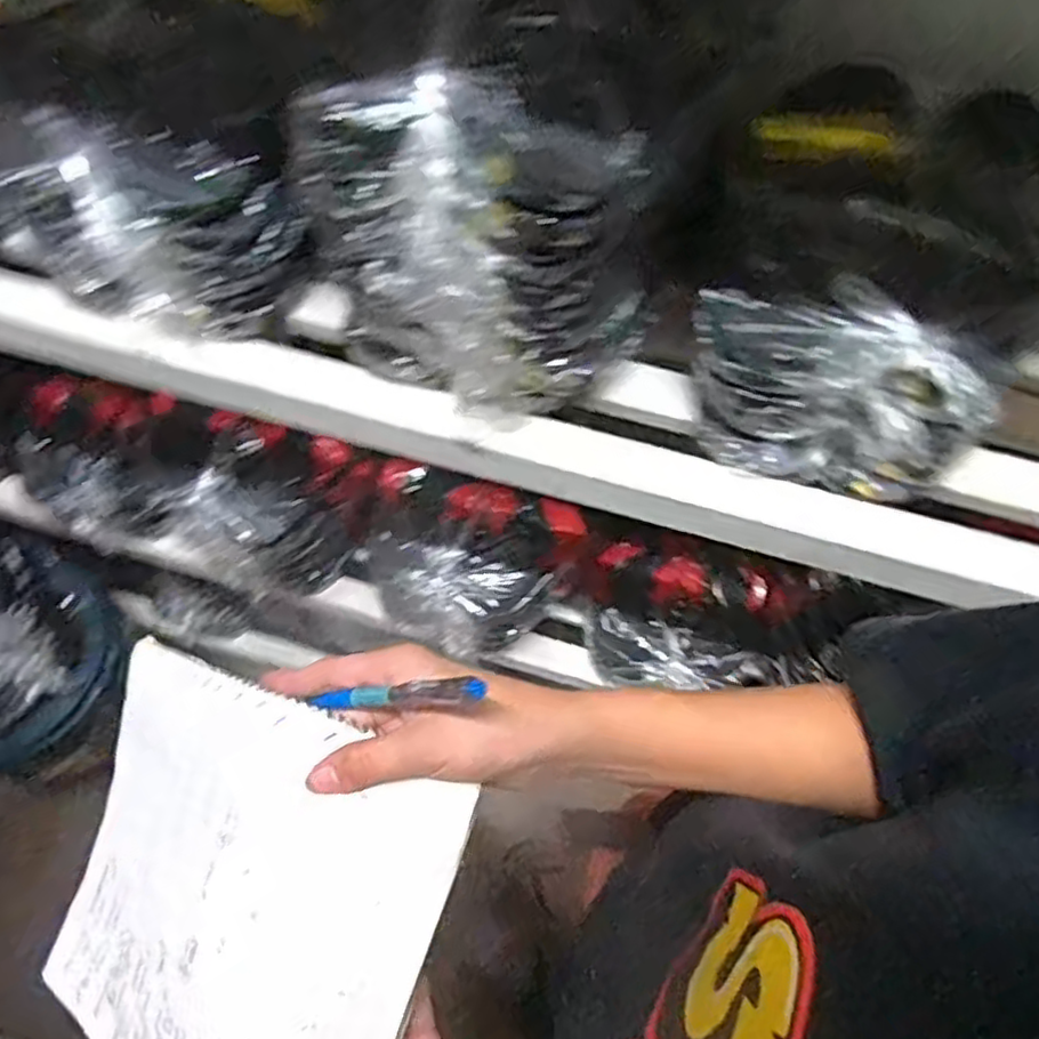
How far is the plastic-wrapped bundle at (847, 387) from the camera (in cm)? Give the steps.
Opposite edges: (692, 387), (1005, 387)
Real size ≈ 18.7 cm
Apparent size = 1005 - 692 = 313 px
Focal length ≈ 760 px
Depth = focal length · real size / apparent size = 760 · 18.7 / 313 = 45.4 cm
